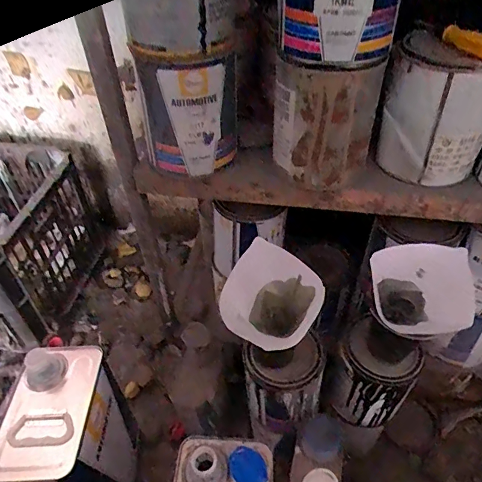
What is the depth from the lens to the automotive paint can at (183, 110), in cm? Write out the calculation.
Edge pixels: (190, 53), (190, 176)
Real span parallel to the image plane ≈ 13.7 cm
Span in the image = 176 - 53 = 123 px
Focal length ≈ 420 px
Depth = focal length · real span / span in the image = 420 · 13.7 / 123 = 46.8 cm
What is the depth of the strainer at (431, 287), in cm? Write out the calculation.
Edge pixels: (372, 291), (474, 291)
Real span parallel to the image plane ≈ 11.9 cm
Span in the image = 474 - 372 = 102 px
Depth = focal length · real span / span in the image = 420 · 11.9 / 102 = 49.0 cm
